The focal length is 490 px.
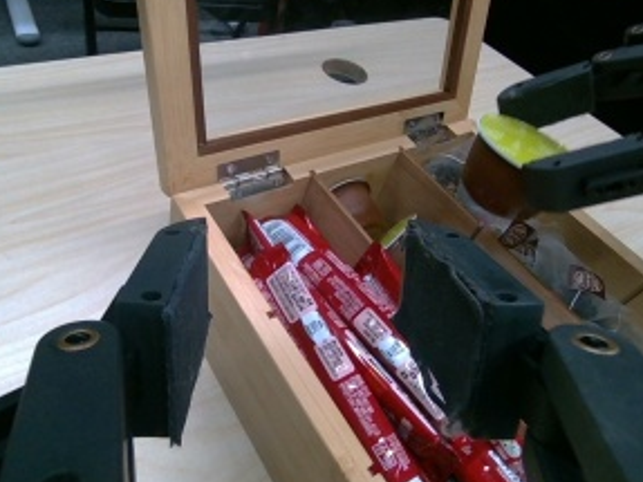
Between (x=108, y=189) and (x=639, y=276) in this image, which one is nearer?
(x=639, y=276)

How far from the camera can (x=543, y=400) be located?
7.3cm

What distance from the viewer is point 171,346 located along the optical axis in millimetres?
74

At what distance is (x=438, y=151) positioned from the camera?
0.332m

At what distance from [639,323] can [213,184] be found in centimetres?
25.0

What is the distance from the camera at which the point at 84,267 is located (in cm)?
27.6

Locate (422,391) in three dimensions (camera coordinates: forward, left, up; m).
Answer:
(0.194, -0.038, -0.058)

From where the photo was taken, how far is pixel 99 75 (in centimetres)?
40.3

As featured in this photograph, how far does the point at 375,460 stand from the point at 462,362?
0.119 meters

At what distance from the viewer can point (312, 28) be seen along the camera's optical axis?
261 millimetres

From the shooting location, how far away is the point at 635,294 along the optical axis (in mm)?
293

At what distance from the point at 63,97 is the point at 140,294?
14.52 inches

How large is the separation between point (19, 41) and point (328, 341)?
5.551 ft

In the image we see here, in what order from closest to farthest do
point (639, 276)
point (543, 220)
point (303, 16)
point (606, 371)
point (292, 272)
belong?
1. point (606, 371)
2. point (292, 272)
3. point (303, 16)
4. point (639, 276)
5. point (543, 220)

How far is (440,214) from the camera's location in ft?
0.975

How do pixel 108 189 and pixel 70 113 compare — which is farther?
pixel 70 113

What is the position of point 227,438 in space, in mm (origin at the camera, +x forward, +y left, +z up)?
(237, 47, -97)

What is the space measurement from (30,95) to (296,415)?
0.337 meters

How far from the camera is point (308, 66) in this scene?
0.867 feet

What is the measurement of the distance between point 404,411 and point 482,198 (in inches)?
3.89

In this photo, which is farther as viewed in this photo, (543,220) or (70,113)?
(70,113)

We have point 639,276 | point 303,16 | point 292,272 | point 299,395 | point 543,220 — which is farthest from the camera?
point 543,220

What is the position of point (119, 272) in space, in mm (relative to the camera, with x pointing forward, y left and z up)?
(281, 121, -19)
